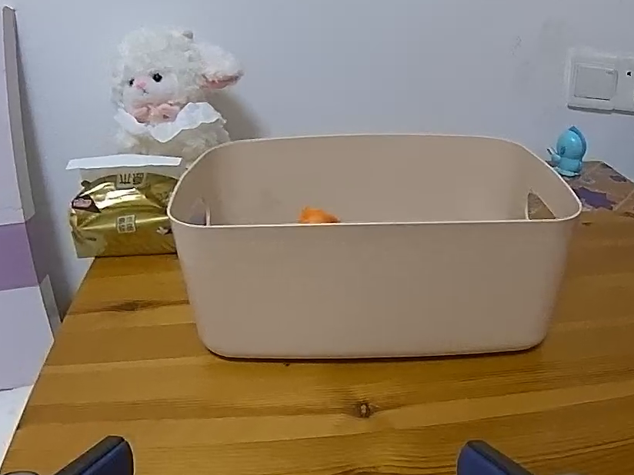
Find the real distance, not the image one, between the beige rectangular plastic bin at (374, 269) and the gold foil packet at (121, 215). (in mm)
Approximately 332 millimetres.
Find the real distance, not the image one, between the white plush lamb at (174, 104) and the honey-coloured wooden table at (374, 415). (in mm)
Approximately 452 millimetres.
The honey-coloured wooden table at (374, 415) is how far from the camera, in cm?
The depth is 38.5 centimetres.
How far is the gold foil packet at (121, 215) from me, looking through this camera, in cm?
Roughly 59.1 centimetres.
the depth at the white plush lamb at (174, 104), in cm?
It's about 63.9 centimetres away.
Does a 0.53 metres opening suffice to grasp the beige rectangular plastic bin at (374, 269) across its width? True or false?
True.
